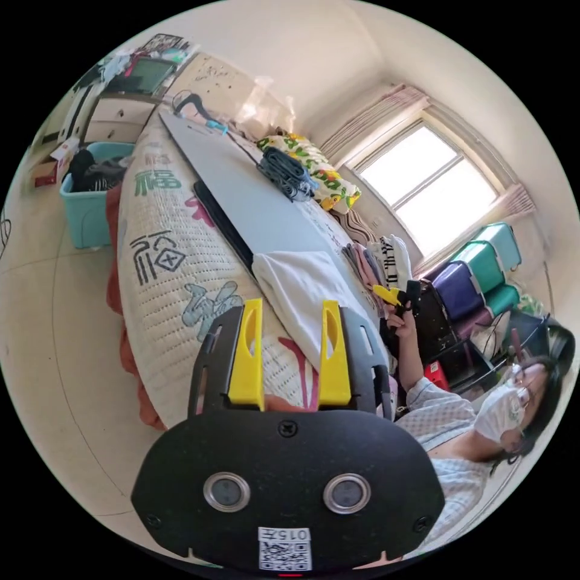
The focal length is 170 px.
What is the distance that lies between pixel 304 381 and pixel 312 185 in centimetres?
84.8

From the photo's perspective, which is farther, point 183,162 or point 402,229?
point 402,229

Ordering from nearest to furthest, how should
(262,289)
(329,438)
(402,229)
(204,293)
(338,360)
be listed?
(329,438) → (338,360) → (204,293) → (262,289) → (402,229)

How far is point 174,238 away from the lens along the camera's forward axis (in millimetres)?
184

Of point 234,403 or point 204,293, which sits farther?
point 204,293

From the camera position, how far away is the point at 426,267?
1.37m

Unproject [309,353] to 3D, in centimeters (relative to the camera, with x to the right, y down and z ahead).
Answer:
(2.3, 7.7, 21.7)

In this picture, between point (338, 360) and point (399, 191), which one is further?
point (399, 191)

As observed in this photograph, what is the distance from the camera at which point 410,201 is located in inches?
64.32

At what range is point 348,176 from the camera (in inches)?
69.39

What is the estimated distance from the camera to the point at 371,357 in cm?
7.6

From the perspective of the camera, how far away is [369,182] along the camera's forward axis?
185.9 cm

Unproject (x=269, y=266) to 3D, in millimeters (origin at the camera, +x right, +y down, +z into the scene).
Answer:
(-30, -39, 224)

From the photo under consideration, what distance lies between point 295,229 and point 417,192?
2.22 metres

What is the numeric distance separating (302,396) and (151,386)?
153 mm

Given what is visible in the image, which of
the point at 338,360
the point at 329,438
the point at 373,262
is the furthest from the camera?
the point at 373,262

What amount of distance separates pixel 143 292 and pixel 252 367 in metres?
0.15

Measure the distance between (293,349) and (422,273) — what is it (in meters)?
1.78

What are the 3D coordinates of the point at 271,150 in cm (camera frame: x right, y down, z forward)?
(-9.4, -67.1, 60.8)

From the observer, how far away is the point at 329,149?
5.598ft

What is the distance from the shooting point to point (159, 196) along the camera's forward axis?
0.653ft

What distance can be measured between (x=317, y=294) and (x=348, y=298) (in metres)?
0.12

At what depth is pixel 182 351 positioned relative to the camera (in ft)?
0.43
